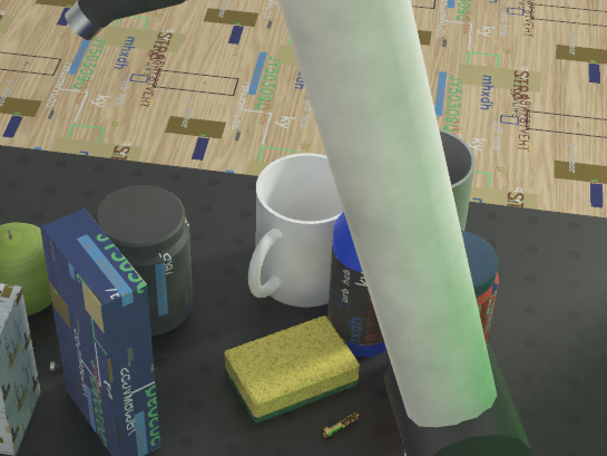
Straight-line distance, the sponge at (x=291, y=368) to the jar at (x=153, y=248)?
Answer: 146 mm
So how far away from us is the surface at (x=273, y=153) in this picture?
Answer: 2591 mm
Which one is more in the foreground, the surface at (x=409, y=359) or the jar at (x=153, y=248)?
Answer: the surface at (x=409, y=359)
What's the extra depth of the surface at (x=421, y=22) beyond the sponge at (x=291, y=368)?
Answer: 1895 mm
